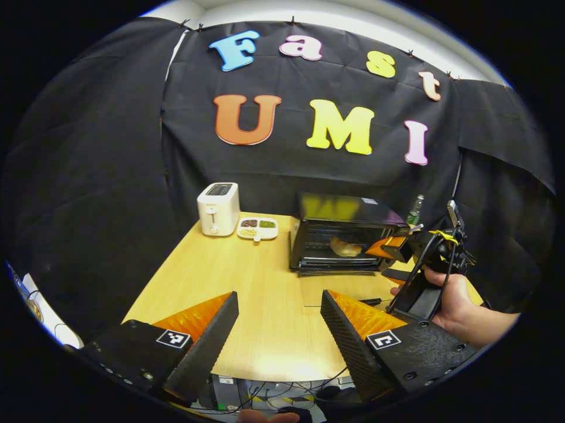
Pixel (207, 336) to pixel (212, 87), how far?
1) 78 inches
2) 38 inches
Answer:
2) 38 inches
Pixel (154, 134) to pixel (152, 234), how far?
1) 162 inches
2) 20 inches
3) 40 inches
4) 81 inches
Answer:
2) 20 inches
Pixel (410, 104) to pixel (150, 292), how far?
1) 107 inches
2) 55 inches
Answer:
2) 55 inches
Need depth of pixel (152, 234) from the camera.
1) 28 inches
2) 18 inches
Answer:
1) 28 inches
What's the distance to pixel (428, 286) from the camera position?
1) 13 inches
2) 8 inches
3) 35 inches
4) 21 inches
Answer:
2) 8 inches
